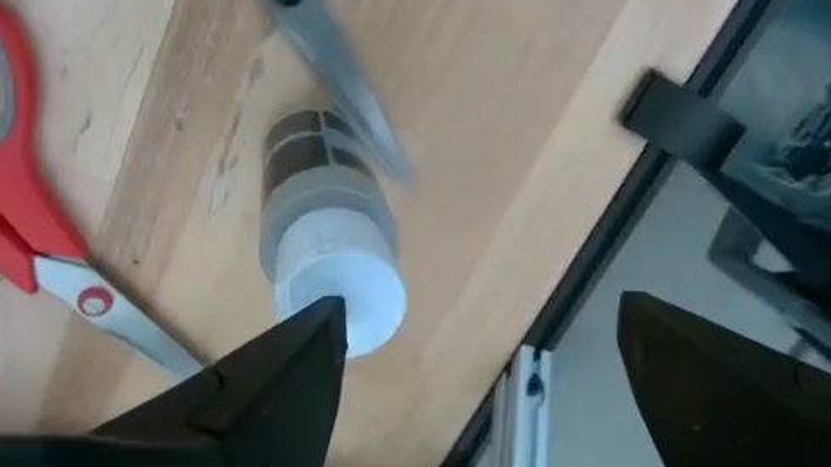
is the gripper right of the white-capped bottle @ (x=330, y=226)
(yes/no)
yes
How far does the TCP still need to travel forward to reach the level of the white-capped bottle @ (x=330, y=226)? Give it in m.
roughly 0.011 metres
